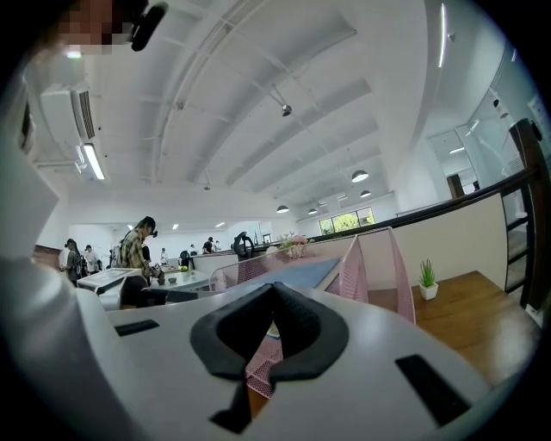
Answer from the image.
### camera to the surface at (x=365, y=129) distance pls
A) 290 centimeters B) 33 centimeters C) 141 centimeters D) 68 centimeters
A

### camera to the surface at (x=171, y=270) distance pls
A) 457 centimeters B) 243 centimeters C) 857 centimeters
B

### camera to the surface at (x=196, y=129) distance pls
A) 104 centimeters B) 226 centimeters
B

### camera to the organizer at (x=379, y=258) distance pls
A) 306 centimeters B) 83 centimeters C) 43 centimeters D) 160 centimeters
C

